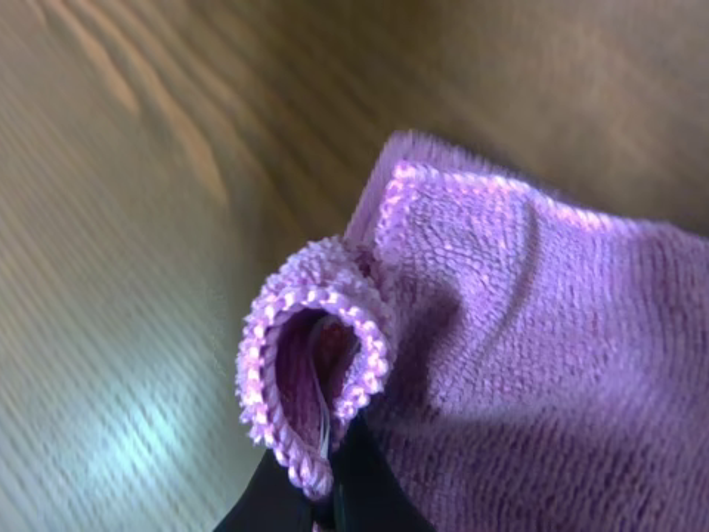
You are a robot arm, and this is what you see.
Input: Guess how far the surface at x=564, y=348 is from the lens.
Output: About 6.0in from the camera.
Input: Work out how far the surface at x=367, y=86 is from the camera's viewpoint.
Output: 7.4in.
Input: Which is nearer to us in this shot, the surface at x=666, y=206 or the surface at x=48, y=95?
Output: The surface at x=666, y=206, by the look of it.
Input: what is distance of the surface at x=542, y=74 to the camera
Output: Around 7.2in.
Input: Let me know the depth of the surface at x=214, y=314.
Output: Roughly 6.9in.
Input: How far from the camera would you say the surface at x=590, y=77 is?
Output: Maybe 7.1in.
